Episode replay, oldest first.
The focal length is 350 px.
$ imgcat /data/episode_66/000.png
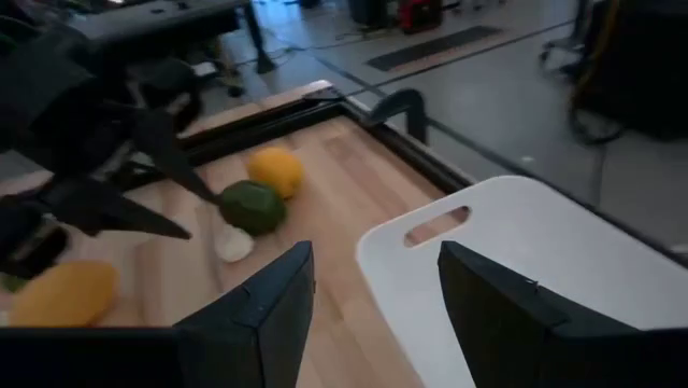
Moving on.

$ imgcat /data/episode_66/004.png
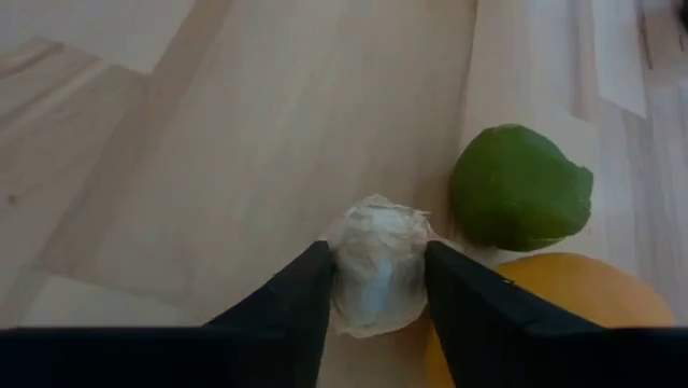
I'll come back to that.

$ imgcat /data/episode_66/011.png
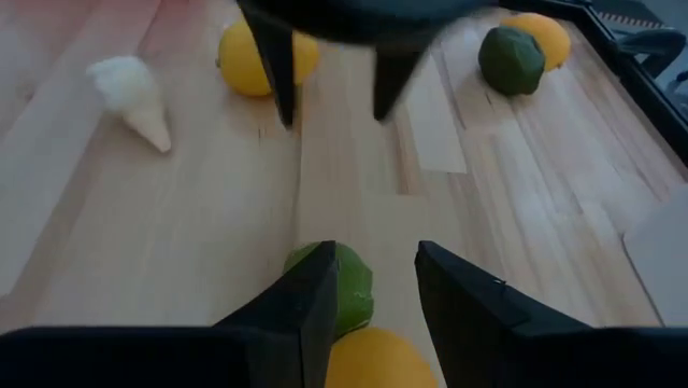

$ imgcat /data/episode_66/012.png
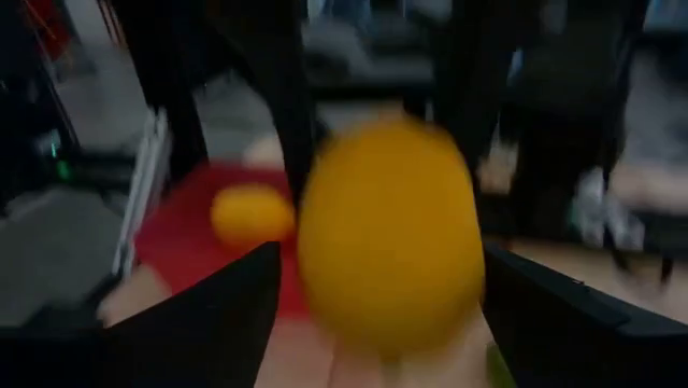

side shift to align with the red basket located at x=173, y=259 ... Left 13 cm.
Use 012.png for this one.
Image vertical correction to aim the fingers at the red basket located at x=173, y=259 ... Down.
